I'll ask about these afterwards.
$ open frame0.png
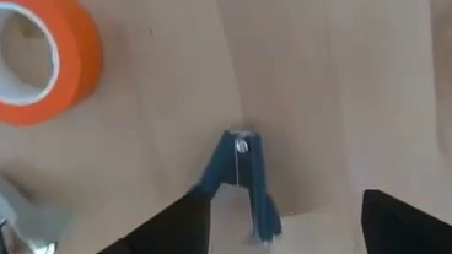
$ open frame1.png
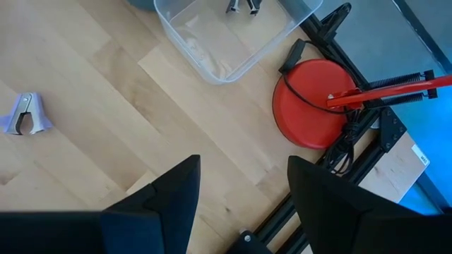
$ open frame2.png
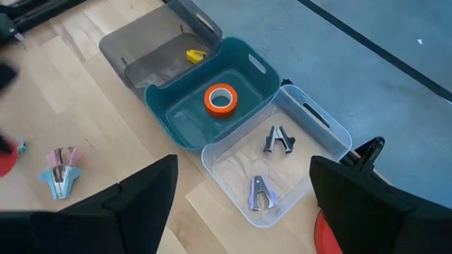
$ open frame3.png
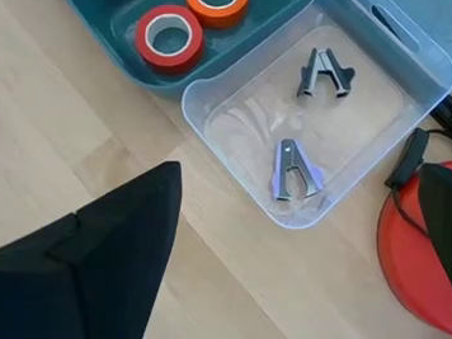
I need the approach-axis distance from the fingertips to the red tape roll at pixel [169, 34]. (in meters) about 0.303 m
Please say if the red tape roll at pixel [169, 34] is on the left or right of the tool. left
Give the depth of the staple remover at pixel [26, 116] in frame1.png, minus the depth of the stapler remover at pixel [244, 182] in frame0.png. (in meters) 0.095 m
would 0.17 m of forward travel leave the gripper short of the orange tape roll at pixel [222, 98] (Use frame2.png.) yes
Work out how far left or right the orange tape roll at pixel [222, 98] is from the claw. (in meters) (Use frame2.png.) 0.016 m to the left
